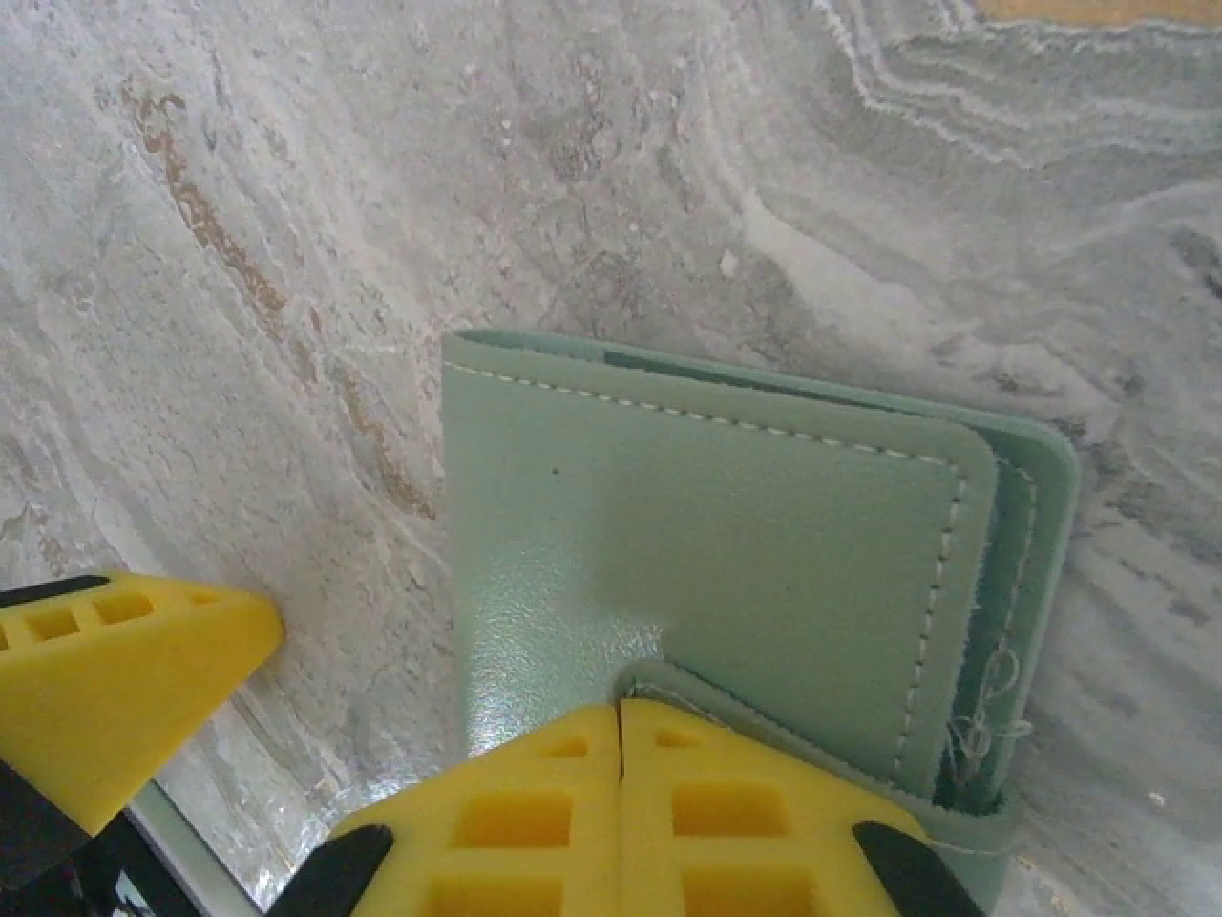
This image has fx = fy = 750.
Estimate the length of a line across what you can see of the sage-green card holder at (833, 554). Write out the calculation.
Physical size ≈ 7.5 cm
Edge pixels: (454, 525), (1038, 644)
Apparent size = sqrt((1038 - 454)^2 + (644 - 525)^2) = 596 px
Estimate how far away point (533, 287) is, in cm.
11.1
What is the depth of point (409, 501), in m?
0.139
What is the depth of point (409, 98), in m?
0.117
